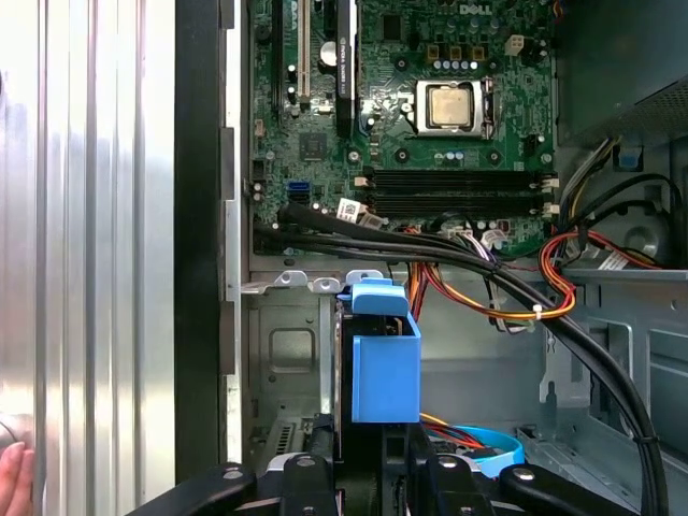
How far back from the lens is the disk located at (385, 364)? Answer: 4.8 in.
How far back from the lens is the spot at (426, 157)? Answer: 13.4 in.
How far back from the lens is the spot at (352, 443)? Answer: 5.1 in.
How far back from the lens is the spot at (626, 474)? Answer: 10.5 in.
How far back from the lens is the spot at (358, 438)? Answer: 5.1 in.
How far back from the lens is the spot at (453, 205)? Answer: 13.2 in.
